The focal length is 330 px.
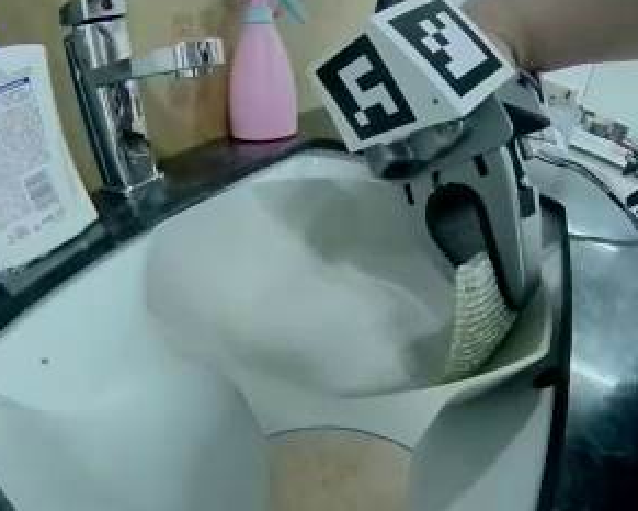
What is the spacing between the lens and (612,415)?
10.7 centimetres

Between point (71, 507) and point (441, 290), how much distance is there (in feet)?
1.101

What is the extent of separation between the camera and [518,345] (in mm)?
188

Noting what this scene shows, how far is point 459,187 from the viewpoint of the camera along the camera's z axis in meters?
0.215

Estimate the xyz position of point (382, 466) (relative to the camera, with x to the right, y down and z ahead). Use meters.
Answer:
(0.022, 0.070, 0.096)

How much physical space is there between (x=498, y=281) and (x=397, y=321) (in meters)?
0.118

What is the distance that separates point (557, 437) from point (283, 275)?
0.276 meters

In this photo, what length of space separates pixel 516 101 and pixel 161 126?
351mm

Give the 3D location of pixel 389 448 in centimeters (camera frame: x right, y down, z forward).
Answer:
(2.6, 6.8, 10.4)

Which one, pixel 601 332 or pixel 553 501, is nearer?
pixel 553 501

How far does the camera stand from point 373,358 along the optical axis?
26.5 centimetres

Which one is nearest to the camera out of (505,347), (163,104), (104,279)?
(505,347)

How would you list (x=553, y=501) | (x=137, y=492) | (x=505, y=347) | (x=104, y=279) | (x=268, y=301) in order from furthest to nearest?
(x=268, y=301), (x=104, y=279), (x=505, y=347), (x=137, y=492), (x=553, y=501)

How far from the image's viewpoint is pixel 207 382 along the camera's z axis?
21.0cm

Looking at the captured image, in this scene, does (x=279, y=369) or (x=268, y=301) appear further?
(x=268, y=301)

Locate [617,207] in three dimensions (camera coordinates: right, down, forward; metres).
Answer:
(0.360, -0.086, 0.343)

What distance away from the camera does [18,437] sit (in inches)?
5.46

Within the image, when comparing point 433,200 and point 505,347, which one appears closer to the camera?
point 505,347

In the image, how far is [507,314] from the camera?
0.205 m

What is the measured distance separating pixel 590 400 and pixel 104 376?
29.7cm

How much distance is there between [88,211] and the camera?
0.247 metres

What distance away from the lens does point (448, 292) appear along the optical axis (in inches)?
12.30

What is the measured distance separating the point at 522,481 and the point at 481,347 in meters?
0.087
